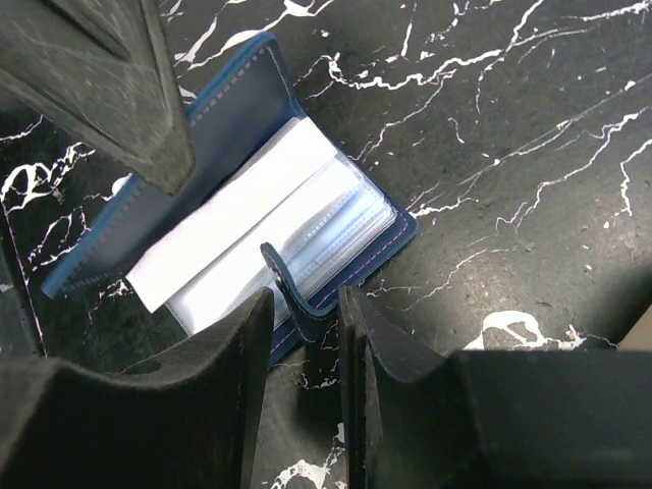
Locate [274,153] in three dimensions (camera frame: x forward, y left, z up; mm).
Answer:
(177, 23, 42)

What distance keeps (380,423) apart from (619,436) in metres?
0.04

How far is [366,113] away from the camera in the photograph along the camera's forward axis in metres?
0.19

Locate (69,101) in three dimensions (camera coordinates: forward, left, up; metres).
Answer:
(0.098, 0.064, 0.036)

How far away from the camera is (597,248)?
15.2 centimetres

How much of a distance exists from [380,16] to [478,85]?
6.0cm

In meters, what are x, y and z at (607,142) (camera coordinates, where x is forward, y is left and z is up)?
(0.158, -0.112, 0.042)

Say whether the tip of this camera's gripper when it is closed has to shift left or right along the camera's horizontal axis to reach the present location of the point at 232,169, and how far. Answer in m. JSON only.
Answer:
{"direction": "left", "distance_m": 0.033}

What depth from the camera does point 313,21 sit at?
202 millimetres

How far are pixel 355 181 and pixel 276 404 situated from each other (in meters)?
0.10

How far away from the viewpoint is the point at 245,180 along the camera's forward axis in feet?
0.57

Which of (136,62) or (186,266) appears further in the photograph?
(186,266)

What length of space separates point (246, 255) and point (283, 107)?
0.07 metres

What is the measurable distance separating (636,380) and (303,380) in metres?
0.15

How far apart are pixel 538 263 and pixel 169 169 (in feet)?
0.45

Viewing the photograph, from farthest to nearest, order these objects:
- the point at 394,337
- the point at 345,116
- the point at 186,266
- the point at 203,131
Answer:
the point at 345,116, the point at 186,266, the point at 203,131, the point at 394,337

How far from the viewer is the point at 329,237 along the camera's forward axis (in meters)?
0.17

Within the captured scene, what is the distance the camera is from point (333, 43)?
0.20 m

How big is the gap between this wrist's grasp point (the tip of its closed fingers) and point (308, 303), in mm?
20

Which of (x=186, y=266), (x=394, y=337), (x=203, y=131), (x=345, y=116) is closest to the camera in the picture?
(x=394, y=337)

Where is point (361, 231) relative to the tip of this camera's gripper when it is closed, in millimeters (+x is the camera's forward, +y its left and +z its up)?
(22, -23, 24)

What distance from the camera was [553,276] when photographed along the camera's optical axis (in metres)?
0.15

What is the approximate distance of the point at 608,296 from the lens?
0.487ft

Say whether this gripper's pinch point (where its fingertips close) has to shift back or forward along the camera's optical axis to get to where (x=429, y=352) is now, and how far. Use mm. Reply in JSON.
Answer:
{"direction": "back", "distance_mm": 65}

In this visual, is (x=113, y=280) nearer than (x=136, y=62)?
No

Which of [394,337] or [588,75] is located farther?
[588,75]

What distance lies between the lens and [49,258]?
21.7cm
